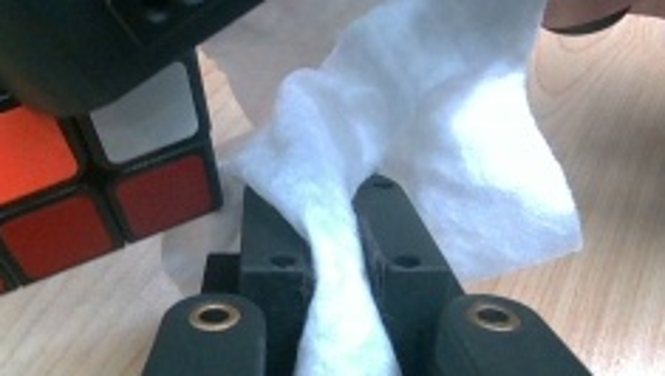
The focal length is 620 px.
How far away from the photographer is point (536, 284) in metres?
0.180

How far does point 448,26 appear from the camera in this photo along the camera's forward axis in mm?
97

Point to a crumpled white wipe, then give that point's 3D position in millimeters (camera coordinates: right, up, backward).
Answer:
(425, 128), at (15, 9, -101)

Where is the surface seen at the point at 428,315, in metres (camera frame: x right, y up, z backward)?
(0.012, -0.016, -0.080)

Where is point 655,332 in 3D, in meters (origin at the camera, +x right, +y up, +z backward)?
(0.085, -0.039, -0.174)

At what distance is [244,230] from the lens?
87mm

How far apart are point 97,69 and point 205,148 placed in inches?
1.20

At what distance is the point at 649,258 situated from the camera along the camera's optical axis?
19.0 cm

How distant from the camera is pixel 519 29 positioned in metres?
0.100

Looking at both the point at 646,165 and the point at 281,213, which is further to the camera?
the point at 646,165

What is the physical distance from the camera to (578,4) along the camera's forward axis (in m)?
0.144

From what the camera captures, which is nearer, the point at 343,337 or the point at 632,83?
the point at 343,337

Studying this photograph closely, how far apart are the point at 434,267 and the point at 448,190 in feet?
0.077

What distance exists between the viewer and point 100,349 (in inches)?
6.06

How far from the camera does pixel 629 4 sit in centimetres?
15.1

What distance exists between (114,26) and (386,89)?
4.6 centimetres

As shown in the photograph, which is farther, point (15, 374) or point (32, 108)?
point (15, 374)

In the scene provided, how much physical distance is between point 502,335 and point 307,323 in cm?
2.4
